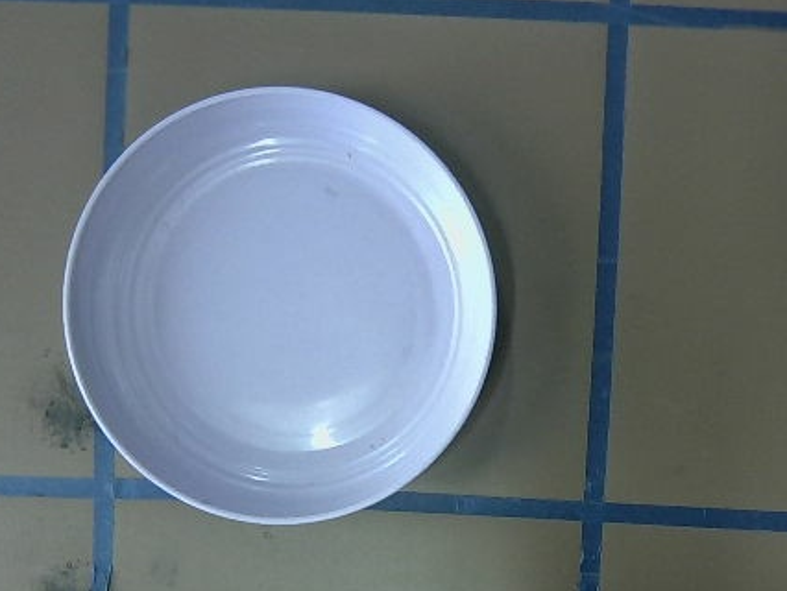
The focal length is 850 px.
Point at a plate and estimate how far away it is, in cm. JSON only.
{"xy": [279, 303], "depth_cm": 40.8}
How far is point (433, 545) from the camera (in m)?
0.413
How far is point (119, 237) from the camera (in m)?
0.394
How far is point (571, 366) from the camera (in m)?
0.409
